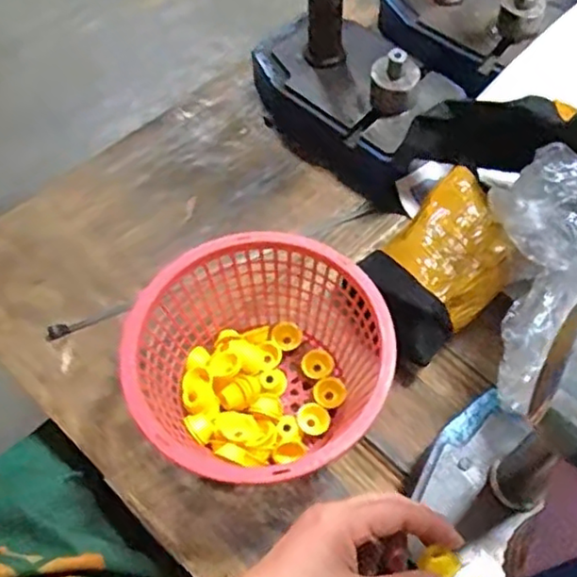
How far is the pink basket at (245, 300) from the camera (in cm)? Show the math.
Opposite edges: (117, 357), (397, 357)
Physical span ≈ 20.2 cm
Span in pixels = 397 - 117 = 280 px
Focal length ≈ 650 px
Depth = focal length * physical span / span in pixels = 650 * 20.2 / 280 = 46.9 cm
